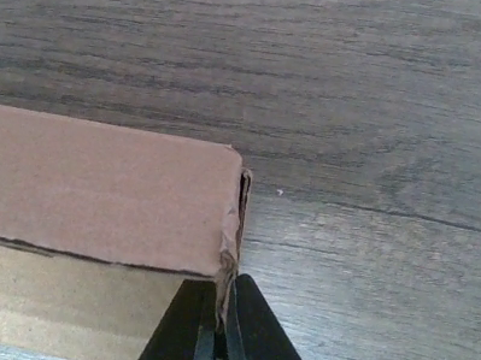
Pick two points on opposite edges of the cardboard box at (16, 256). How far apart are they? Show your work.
True size ≈ 5.3 cm
Opposite edges: (1, 341), (42, 114)
Size in pixels = √((42 − 1)² + (341 − 114)²) = 231 px
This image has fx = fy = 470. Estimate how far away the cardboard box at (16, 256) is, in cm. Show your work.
Distance = focal length × true size ÷ size in pixels = 470 × 5.3 ÷ 231 = 10.8 cm
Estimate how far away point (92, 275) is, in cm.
9.8
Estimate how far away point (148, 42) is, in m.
0.203
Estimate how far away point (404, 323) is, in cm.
19.0
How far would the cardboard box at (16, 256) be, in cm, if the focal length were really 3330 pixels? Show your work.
Distance = focal length × true size ÷ size in pixels = 3330 × 5.3 ÷ 231 = 76.4 cm
